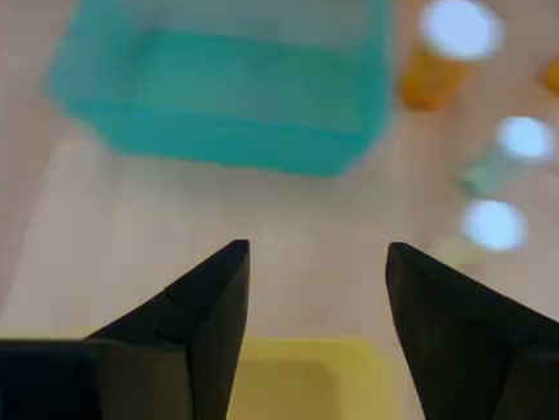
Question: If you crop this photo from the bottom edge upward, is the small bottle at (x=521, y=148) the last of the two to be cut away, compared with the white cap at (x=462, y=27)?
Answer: no

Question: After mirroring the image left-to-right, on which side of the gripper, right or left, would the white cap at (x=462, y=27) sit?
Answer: left

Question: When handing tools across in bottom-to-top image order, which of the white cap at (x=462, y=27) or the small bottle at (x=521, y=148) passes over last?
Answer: the white cap

